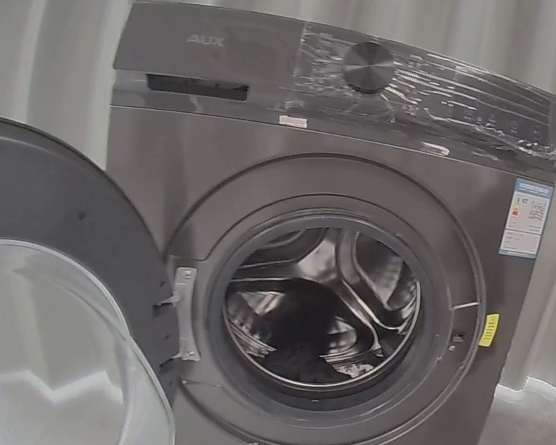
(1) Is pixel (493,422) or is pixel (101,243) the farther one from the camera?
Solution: pixel (493,422)
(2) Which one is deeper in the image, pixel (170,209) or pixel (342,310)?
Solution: pixel (342,310)
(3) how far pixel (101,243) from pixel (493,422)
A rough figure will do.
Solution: 109 centimetres
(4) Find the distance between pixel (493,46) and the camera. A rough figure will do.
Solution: 75 centimetres
